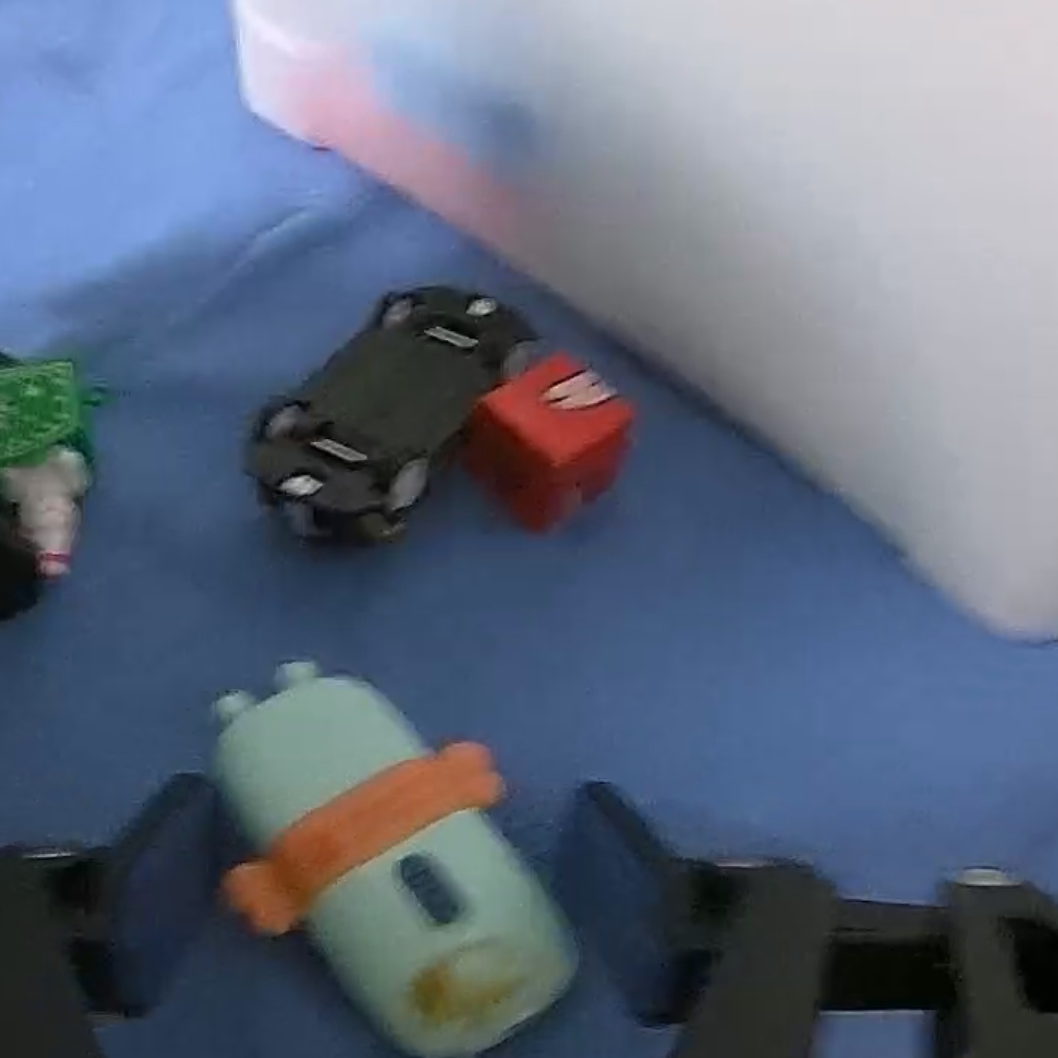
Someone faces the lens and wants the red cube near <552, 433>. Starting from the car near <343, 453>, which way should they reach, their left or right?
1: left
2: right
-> 1
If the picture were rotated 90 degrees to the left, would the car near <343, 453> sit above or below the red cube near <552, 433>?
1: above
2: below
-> 2
